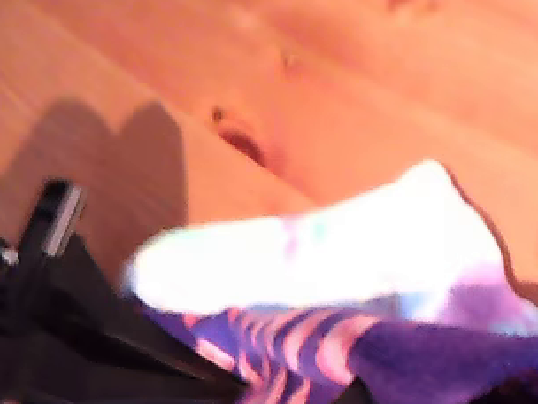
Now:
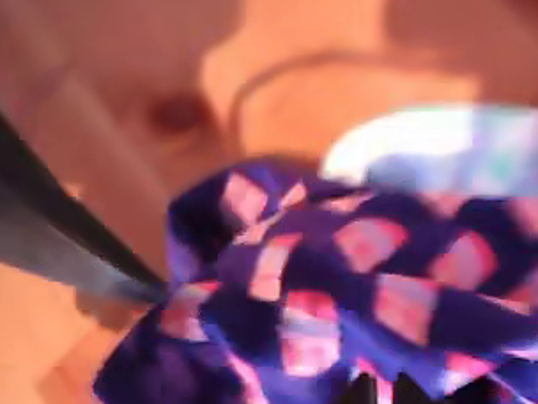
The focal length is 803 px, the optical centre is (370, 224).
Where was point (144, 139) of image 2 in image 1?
hidden
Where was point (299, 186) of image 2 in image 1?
hidden
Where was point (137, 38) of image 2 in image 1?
hidden
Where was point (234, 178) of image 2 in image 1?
hidden
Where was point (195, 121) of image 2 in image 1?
hidden
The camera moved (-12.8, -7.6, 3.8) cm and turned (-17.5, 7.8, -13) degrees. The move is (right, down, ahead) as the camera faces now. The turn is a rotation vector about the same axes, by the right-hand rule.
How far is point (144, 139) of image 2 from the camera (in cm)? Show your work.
Match in image 1: hidden, so can't triangulate
Estimated depth ≈ 31.4 cm
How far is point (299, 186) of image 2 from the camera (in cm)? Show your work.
Match in image 1: hidden, so can't triangulate
Estimated depth ≈ 25.8 cm
